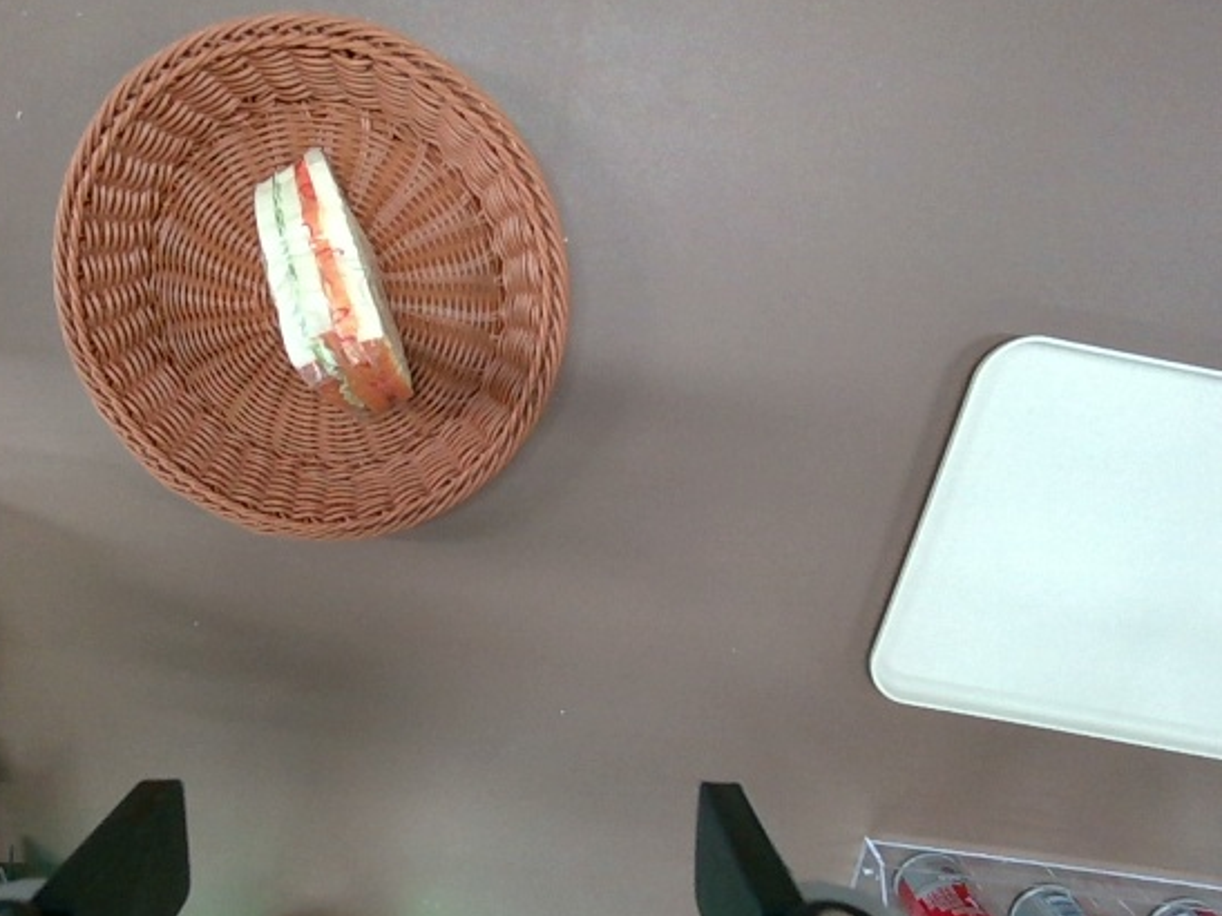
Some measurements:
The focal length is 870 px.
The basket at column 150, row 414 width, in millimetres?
About 293 millimetres
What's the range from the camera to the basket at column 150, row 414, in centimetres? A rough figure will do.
About 53 centimetres
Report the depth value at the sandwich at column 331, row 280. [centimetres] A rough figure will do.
About 44 centimetres
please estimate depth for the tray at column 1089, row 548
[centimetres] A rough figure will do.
About 58 centimetres
